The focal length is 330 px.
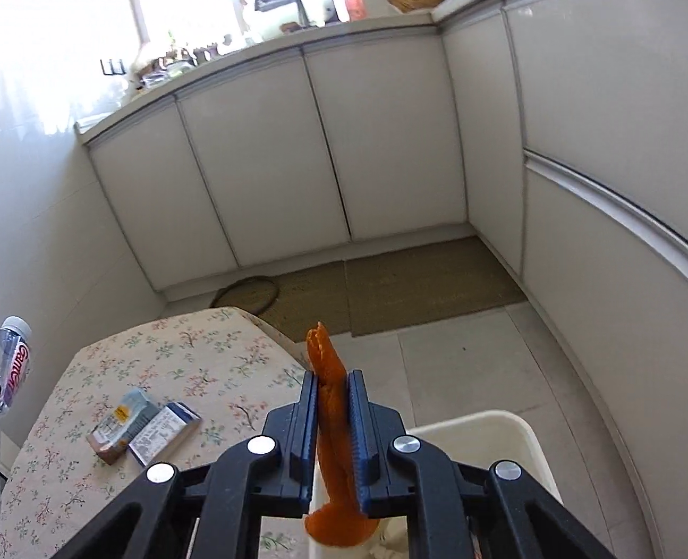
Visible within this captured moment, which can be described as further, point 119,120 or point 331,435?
point 119,120

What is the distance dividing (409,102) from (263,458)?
3.156 feet

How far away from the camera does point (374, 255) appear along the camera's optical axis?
111.5 centimetres

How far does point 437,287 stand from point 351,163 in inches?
17.20

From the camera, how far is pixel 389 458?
0.069m

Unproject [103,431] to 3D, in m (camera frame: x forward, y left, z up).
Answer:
(0.325, 0.332, -0.205)

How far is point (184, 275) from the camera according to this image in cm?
111.1

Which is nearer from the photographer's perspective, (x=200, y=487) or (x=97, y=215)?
(x=200, y=487)

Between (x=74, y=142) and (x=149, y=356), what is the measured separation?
2.857ft

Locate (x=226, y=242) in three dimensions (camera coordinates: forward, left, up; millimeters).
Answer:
(1045, 393, 129)

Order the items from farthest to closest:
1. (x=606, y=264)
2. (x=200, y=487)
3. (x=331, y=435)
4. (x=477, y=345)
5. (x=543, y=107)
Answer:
(x=477, y=345), (x=543, y=107), (x=606, y=264), (x=331, y=435), (x=200, y=487)

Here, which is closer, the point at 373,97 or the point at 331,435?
the point at 331,435

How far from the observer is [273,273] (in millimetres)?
1143

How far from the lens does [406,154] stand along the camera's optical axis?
912mm

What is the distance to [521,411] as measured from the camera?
52.6 cm

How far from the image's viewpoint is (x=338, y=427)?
3.83 inches

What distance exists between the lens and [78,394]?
433mm

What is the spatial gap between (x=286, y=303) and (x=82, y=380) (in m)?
0.641

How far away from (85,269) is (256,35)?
1.212m

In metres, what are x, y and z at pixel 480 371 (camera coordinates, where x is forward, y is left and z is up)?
(0.634, -0.290, -0.190)

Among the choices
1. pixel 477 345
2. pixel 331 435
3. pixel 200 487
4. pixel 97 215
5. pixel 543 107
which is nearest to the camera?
pixel 200 487

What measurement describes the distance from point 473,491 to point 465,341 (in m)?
0.709

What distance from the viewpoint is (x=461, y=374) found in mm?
642
